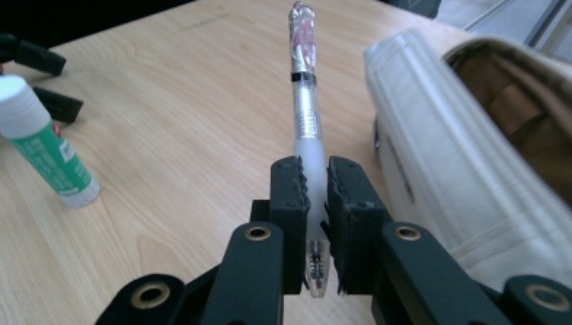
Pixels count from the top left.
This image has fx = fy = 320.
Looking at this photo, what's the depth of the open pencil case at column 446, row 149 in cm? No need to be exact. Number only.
12
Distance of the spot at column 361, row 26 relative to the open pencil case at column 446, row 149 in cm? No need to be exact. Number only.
36
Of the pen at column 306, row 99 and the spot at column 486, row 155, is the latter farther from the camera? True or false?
false
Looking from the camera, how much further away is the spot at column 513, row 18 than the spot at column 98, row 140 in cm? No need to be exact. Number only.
164
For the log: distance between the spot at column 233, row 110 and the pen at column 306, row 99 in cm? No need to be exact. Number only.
19
